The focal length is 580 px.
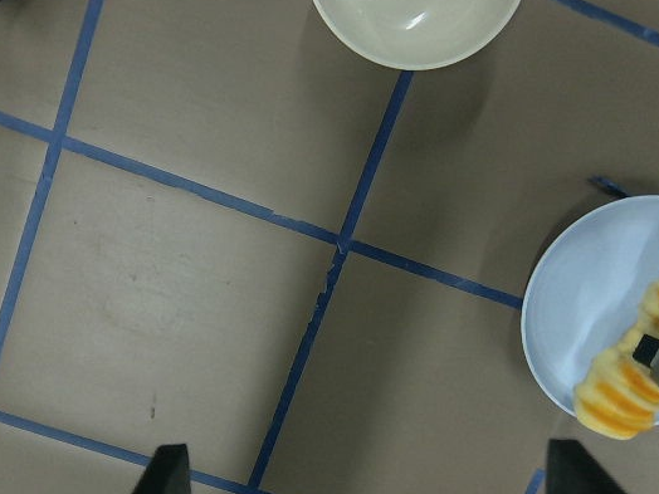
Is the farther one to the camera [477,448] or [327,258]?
[477,448]

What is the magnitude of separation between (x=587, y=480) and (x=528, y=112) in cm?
39.7

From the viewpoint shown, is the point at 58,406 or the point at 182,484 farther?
the point at 58,406

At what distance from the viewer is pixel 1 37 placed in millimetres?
435

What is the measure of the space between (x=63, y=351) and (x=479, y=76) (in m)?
0.408

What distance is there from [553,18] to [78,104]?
1.239 ft

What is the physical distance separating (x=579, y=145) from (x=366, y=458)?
32.3cm

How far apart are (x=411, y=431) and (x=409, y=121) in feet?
0.881

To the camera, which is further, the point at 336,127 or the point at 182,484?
the point at 336,127

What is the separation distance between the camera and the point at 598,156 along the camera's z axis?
0.483 metres

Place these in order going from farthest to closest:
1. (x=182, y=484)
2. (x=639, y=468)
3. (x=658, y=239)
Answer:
(x=639, y=468), (x=658, y=239), (x=182, y=484)

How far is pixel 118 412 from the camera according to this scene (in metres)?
0.496

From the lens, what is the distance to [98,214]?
464mm

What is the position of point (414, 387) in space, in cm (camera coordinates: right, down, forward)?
(7.4, 12.3, 51.0)

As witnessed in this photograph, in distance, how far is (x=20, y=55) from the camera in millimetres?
439

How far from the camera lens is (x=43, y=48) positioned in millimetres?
439

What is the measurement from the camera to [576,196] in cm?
48.8

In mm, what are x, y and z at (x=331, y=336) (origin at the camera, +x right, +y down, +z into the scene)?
(2, 76, 496)

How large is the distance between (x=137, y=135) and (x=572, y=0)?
35.7 cm

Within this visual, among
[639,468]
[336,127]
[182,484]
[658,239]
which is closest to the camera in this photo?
[182,484]

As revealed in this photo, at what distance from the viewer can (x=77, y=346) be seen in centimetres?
48.3

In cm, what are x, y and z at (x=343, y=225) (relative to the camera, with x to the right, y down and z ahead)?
(1.2, -1.8, 48.0)

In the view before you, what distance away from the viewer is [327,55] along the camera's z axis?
1.491ft
